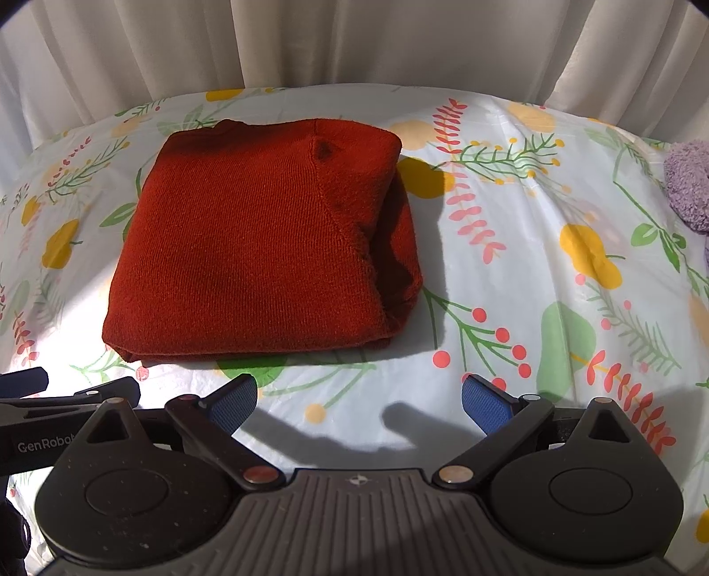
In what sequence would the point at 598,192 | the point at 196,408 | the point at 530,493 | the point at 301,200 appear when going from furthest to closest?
the point at 598,192 → the point at 301,200 → the point at 196,408 → the point at 530,493

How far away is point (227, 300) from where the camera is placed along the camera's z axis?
7.61 inches

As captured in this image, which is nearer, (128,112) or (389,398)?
(389,398)

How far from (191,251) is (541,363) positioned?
26.4cm

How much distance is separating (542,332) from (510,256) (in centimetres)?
7.1

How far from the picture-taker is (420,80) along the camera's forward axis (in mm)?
435

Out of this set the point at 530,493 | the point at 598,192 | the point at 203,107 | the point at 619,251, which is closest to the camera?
the point at 530,493

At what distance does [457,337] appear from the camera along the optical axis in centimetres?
22.8

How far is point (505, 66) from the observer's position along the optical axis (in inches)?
14.99

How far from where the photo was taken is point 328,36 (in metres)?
0.372

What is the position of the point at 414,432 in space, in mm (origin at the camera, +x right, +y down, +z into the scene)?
(35, 86, 201)

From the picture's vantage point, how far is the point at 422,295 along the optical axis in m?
0.244

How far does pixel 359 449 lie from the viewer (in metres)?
0.198

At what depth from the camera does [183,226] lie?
0.705ft

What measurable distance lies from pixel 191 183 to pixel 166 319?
0.117 metres

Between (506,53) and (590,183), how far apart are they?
244mm

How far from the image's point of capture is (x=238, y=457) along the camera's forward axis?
6.2 centimetres

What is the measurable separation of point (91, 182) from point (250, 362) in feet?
1.262

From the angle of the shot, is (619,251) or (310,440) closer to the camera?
(310,440)

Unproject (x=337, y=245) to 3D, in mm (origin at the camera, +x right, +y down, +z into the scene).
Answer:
(-13, -33, 203)

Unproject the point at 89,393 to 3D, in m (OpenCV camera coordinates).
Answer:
(-0.130, 0.045, 0.115)

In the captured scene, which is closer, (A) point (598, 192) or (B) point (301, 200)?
(B) point (301, 200)

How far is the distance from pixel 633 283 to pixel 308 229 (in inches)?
11.83
